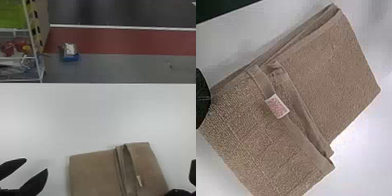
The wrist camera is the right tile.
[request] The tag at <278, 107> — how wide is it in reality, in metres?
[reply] 0.017 m
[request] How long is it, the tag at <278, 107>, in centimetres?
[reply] 2.9 cm
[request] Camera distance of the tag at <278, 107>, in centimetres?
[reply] 21.8 cm
